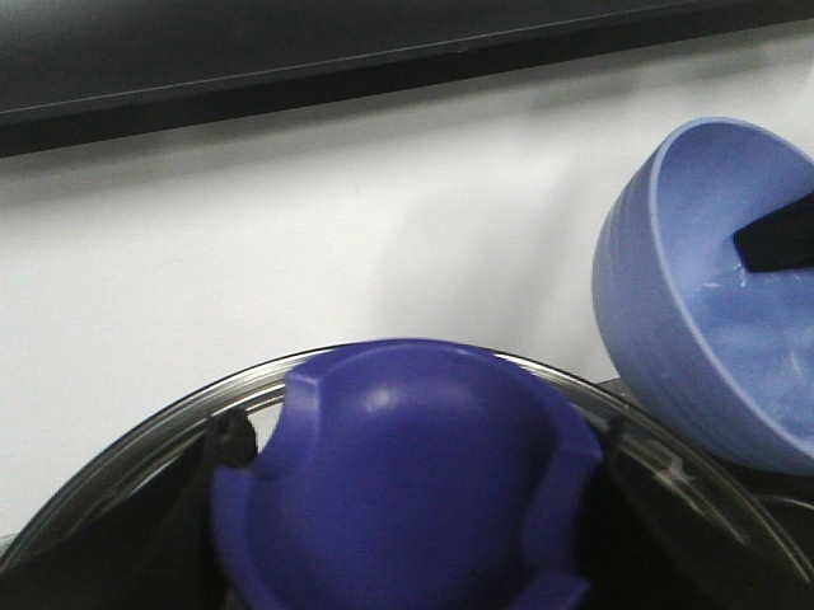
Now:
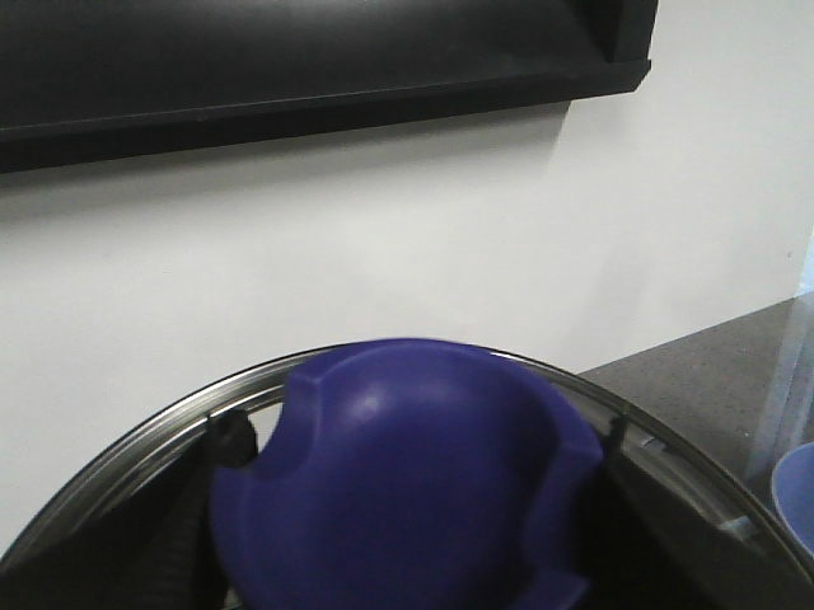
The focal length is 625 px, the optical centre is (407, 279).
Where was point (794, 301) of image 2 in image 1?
out of view
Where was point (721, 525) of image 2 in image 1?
on the gripper
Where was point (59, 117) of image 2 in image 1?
[340, 56]
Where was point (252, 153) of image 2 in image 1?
[490, 87]
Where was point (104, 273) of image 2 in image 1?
[356, 206]
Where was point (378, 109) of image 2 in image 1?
[633, 32]
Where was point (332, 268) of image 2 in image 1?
[558, 205]
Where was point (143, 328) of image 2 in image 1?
[384, 258]
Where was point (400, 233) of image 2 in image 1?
[630, 168]
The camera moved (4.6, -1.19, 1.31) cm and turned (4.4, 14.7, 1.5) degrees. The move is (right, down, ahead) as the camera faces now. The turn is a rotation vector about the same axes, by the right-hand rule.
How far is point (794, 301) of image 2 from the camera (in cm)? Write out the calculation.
Same point in image 1: out of view, so can't triangulate
Estimated depth ≈ 78.7 cm
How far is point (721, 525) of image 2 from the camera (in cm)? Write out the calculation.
Same point in image 1: it moves with the camera, so can't triangulate
Estimated depth ≈ 7.7 cm
